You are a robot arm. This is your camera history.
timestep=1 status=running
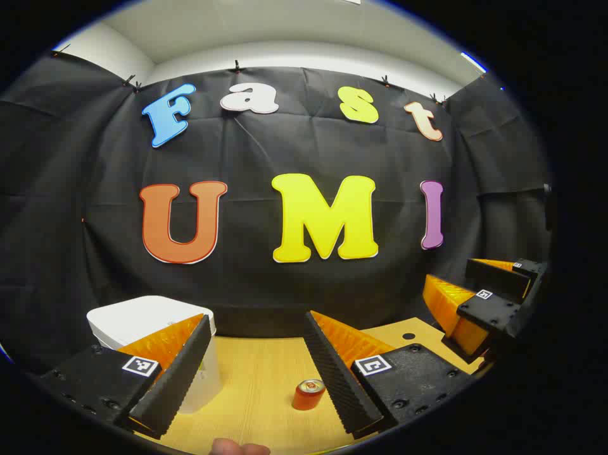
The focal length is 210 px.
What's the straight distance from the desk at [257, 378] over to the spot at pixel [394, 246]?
64.3 cm
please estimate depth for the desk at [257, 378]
40.0 cm
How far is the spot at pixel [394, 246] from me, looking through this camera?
66.8 cm
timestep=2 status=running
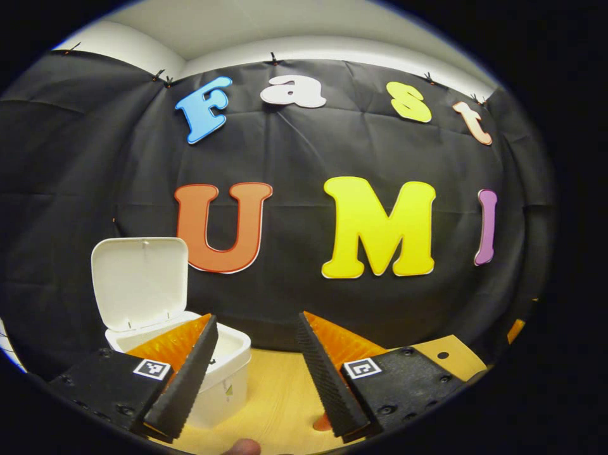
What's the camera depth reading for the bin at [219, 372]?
18.5 cm
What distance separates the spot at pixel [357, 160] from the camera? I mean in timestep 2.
55.4 cm
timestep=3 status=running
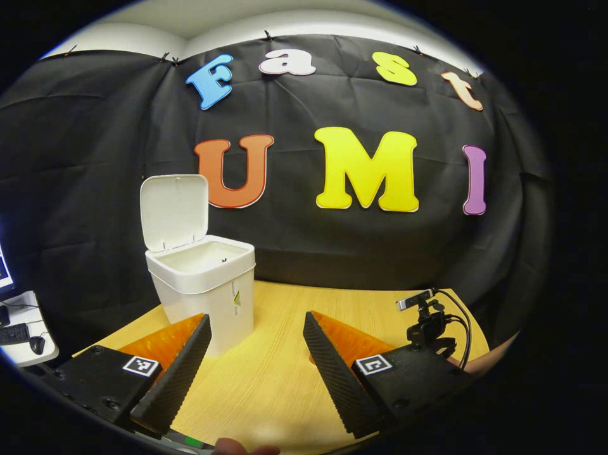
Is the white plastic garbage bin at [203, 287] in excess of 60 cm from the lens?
nope
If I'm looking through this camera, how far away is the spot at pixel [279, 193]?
66.1 cm
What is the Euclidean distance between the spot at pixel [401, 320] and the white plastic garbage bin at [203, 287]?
63.1 cm
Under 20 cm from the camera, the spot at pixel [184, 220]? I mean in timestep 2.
nope
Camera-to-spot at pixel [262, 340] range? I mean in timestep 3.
47.0 cm
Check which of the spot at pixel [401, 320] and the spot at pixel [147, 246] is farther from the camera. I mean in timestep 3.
the spot at pixel [401, 320]
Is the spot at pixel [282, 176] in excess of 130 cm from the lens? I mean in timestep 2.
nope
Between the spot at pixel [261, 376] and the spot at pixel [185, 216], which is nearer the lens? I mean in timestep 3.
the spot at pixel [261, 376]
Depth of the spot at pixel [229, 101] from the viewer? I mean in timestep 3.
62.3 cm
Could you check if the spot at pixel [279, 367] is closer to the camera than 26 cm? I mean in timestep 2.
nope
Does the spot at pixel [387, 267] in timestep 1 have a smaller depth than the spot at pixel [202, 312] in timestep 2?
nope
